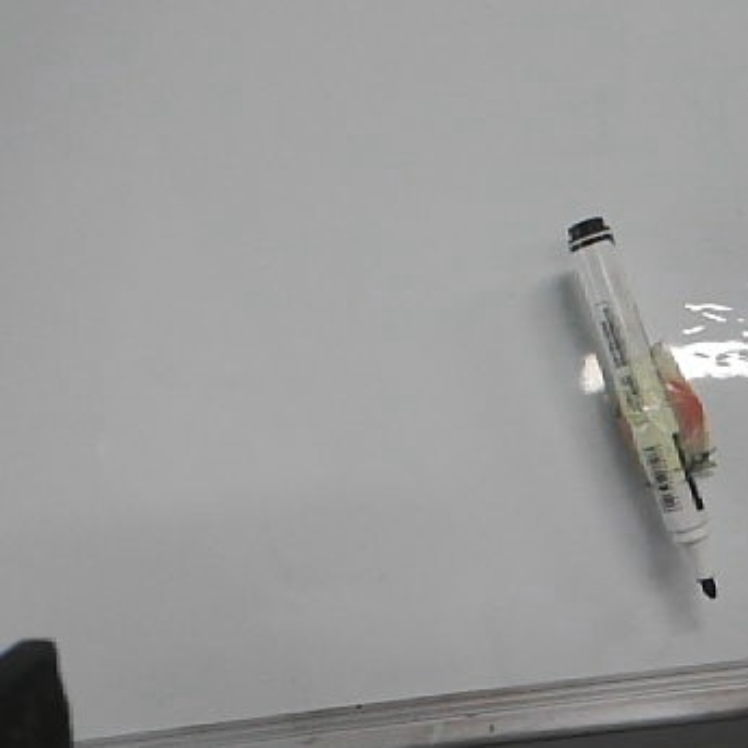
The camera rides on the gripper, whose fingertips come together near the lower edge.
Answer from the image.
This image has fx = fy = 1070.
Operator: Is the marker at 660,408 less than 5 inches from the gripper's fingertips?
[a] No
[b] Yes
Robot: a
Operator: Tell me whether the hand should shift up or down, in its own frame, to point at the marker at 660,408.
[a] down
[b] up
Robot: a
